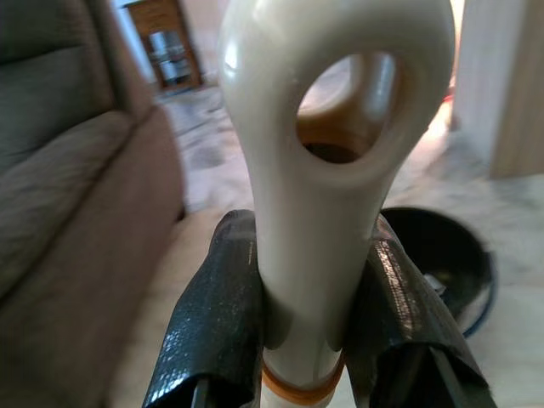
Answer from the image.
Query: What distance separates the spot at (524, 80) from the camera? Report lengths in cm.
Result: 101.9
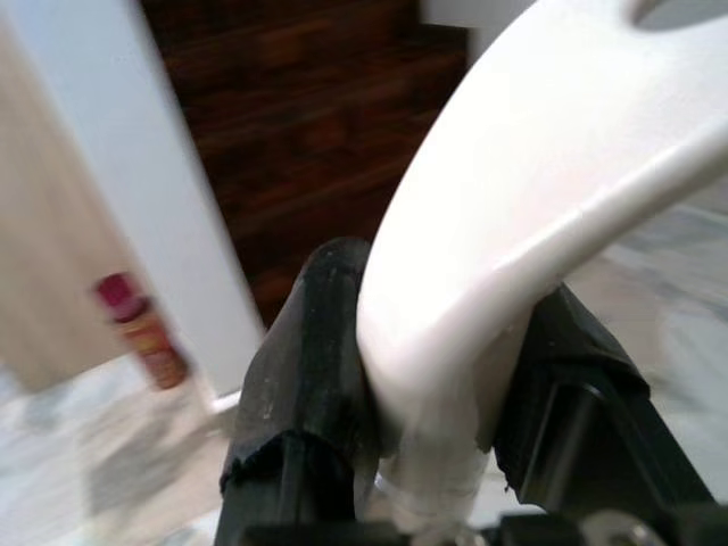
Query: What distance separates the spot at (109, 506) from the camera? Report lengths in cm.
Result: 88.9
